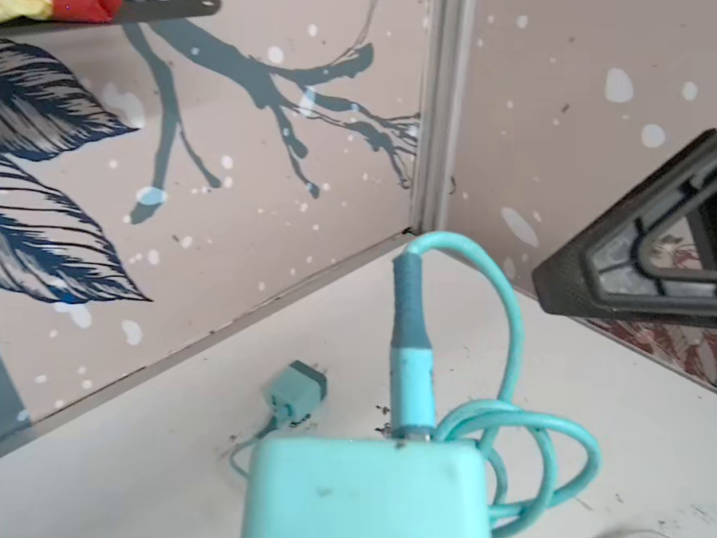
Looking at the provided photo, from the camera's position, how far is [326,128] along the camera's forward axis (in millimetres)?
654

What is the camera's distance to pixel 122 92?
1.566ft

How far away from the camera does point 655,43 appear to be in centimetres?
55.1

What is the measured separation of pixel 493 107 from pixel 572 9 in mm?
138

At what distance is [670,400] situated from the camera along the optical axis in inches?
20.93

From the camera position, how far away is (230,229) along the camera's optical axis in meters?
0.606

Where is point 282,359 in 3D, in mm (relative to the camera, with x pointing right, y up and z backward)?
(-79, -90, -560)

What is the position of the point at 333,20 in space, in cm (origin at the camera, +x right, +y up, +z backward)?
(-2.6, 24.8, -60.4)

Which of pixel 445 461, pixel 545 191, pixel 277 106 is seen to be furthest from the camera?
pixel 545 191

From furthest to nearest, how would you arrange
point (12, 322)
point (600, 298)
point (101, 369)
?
point (101, 369) → point (12, 322) → point (600, 298)

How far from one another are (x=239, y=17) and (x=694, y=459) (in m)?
0.565

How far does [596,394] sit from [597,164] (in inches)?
9.94

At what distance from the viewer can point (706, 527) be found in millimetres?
418

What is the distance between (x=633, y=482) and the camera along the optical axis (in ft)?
1.478

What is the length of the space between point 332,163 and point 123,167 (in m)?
0.261

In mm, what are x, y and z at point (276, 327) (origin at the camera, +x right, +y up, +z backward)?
(-92, -63, -604)

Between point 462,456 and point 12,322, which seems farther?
point 12,322

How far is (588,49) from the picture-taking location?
59.9 centimetres

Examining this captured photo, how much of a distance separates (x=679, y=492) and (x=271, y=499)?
0.483 metres

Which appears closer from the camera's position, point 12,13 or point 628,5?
point 12,13

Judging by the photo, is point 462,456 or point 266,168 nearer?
point 462,456

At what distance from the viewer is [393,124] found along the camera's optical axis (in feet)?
2.393

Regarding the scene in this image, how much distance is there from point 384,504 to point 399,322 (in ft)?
0.114
